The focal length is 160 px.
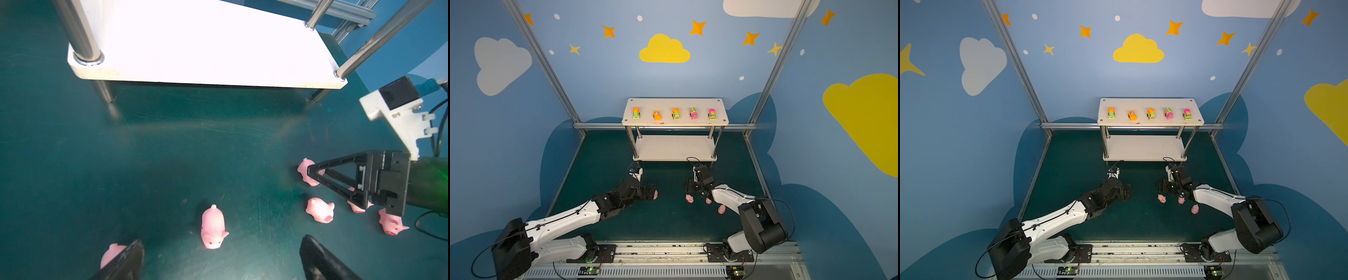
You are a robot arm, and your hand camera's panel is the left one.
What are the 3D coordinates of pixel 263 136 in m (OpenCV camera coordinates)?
(0.084, -0.032, 0.306)

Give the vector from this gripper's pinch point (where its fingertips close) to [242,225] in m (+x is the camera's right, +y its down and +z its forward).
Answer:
(0.032, 0.048, 0.137)

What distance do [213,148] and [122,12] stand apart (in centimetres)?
22.6

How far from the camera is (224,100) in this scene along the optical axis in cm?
30.9

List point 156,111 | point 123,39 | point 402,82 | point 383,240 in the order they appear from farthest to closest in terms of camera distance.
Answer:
point 383,240, point 156,111, point 123,39, point 402,82

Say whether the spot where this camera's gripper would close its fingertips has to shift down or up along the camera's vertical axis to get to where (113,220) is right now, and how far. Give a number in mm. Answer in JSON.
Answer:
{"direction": "down", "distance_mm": 23}

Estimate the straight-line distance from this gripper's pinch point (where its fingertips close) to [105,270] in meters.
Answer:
0.057

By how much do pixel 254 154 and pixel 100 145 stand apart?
0.773 feet

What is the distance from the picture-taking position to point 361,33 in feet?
1.772

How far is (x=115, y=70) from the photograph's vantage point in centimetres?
19.0

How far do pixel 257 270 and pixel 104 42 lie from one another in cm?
34.4

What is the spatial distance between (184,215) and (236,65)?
0.763 feet

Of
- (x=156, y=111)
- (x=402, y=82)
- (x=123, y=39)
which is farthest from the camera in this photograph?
(x=156, y=111)

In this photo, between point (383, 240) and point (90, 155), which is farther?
point (383, 240)

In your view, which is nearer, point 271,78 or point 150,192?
point 150,192

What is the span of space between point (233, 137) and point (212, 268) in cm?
18.5

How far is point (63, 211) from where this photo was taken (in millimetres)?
178

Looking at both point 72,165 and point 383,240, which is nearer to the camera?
point 72,165

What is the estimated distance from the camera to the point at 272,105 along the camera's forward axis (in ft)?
1.129

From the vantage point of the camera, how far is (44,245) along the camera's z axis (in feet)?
0.536

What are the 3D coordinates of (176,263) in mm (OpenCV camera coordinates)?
(-54, 124, 191)

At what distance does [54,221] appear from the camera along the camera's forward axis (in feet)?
0.566

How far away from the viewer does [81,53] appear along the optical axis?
172 mm

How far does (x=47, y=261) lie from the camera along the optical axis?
16.0 cm

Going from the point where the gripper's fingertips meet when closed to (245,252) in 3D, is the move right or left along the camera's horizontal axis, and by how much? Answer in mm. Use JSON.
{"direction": "right", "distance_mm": 34}

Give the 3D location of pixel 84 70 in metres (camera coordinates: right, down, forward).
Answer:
(-0.157, -0.090, 0.181)

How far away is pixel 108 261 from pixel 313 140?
0.389 m
